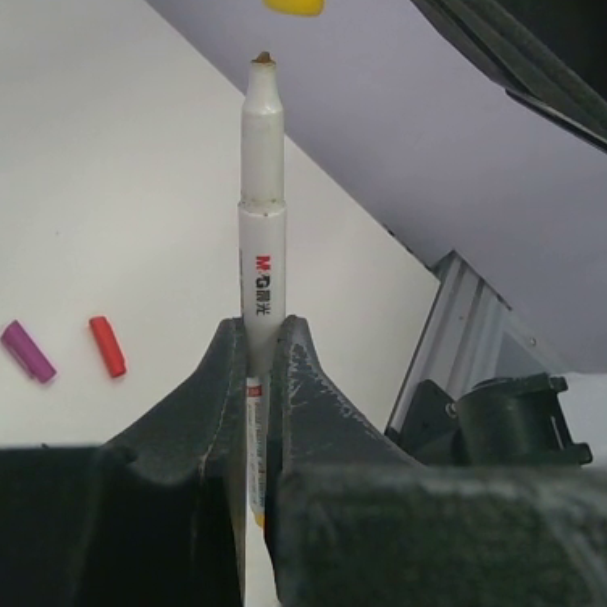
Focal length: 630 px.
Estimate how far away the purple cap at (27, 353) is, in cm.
37.6
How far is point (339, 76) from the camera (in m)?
0.67
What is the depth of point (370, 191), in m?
0.73
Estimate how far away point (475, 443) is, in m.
0.43
